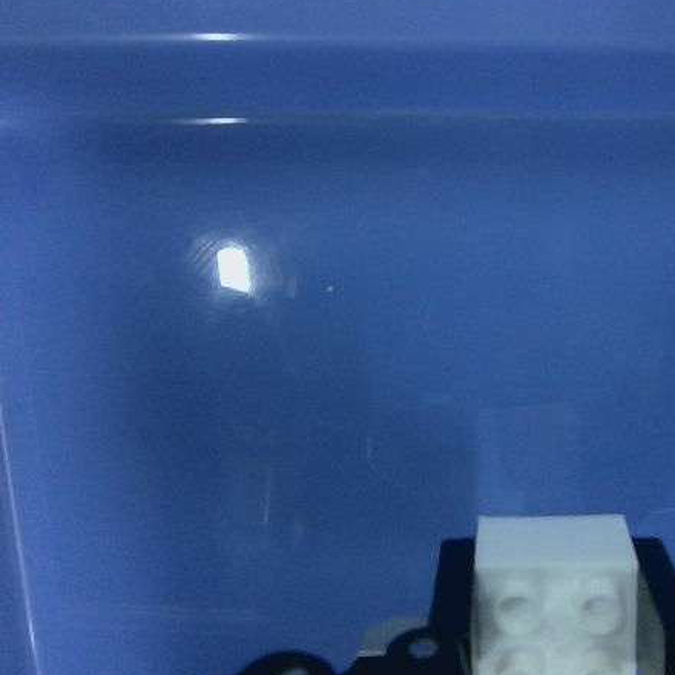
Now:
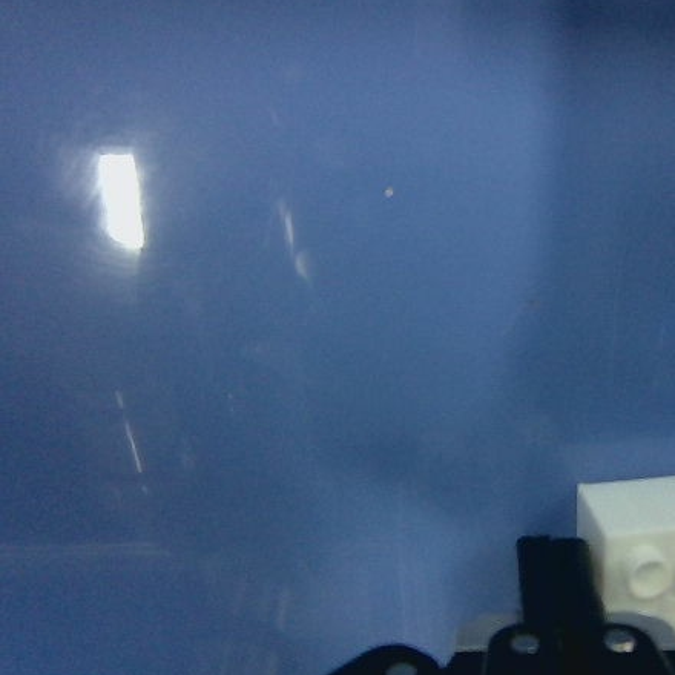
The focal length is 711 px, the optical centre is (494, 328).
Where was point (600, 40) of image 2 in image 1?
[490, 169]
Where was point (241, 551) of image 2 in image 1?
[236, 567]
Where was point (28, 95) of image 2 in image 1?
[88, 231]
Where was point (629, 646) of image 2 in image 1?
on the gripper
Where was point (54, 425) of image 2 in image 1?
[102, 464]
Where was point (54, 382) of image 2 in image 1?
[102, 432]
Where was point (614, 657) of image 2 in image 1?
on the gripper
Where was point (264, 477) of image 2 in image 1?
[252, 508]
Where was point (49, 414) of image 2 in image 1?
[99, 456]
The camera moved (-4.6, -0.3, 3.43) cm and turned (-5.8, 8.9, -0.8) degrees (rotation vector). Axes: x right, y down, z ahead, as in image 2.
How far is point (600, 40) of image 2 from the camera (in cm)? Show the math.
Same point in image 1: (490, 169)
Lens distortion: small
With the camera's turn undone = (490, 169) rotated by (5.8, -8.9, 0.8) degrees = (380, 88)
Disparity in x = 380 − 600 = -220 px
Pixels from centre = 380 − 494 = -114 px
Depth = (focal length × move right − pixels from centre × move ahead) / disparity = (711 × (-4.6) − (-114) × 3.43) / (-220) = (-3270.6 − (-391.02)) / (-220) = -2879.58 / (-220) = 13.1 cm
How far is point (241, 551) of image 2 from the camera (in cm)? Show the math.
Same point in image 1: (236, 567)
Lens distortion: small
With the camera's turn undone = (236, 567) rotated by (5.8, -8.9, 0.8) degrees = (109, 499)
Disparity in x = 109 − 241 = -132 px
Pixels from centre = 109 − 494 = -385 px
Depth = (focal length × move right − pixels from centre × move ahead) / disparity = (711 × (-4.6) − (-385) × 3.43) / (-132) = (-3270.6 − (-1320.55)) / (-132) = -1950.05 / (-132) = 14.8 cm
